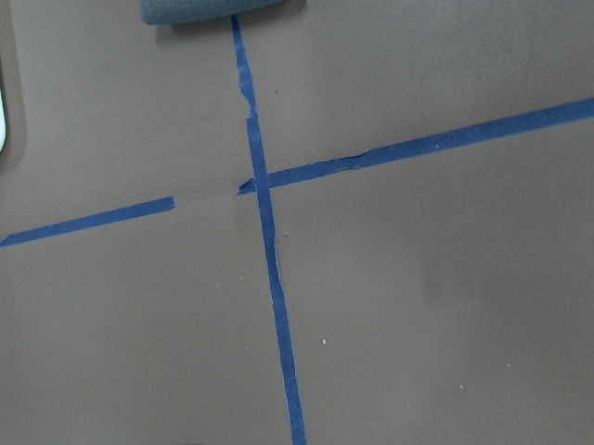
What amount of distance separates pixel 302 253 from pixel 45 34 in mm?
295

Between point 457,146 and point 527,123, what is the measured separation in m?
0.037

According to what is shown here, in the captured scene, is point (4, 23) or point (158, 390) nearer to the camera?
point (158, 390)

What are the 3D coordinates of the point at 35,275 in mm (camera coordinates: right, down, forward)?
(-226, 47, 368)

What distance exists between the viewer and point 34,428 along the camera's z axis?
0.369 meters

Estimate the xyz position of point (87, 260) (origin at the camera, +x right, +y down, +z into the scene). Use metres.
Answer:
(-0.170, 0.032, 0.347)

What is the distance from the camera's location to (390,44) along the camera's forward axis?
25.8cm

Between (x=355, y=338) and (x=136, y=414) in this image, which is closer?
(x=355, y=338)

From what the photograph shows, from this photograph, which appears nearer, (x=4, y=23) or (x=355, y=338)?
(x=355, y=338)

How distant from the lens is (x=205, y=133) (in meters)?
0.305

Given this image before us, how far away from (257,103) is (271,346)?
16.4cm

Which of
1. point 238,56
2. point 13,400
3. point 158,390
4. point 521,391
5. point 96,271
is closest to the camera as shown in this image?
point 521,391

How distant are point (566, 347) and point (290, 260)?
16.2 centimetres

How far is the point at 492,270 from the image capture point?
23.7 centimetres

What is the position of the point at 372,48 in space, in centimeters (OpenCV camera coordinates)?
(4.5, -10.5, 26.2)

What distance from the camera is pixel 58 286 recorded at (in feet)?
1.176

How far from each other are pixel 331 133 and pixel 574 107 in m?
0.132

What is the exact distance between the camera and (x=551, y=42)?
0.743 feet

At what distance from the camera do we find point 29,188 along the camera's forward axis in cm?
37.1

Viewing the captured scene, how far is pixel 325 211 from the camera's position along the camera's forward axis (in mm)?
273

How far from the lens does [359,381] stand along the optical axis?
26.5 centimetres

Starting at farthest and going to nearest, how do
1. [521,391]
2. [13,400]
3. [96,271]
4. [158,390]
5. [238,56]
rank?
1. [13,400]
2. [96,271]
3. [158,390]
4. [238,56]
5. [521,391]

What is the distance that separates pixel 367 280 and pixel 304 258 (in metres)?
0.043
